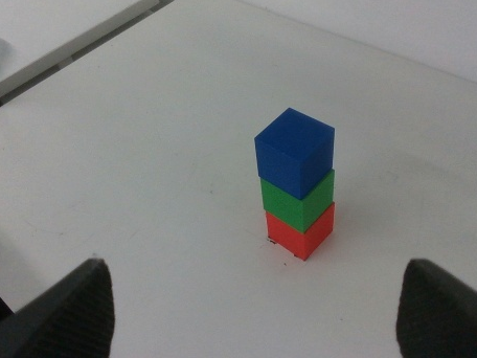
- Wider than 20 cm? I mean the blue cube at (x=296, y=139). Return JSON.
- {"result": false}
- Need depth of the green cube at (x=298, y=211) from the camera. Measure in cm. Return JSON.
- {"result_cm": 43.0}
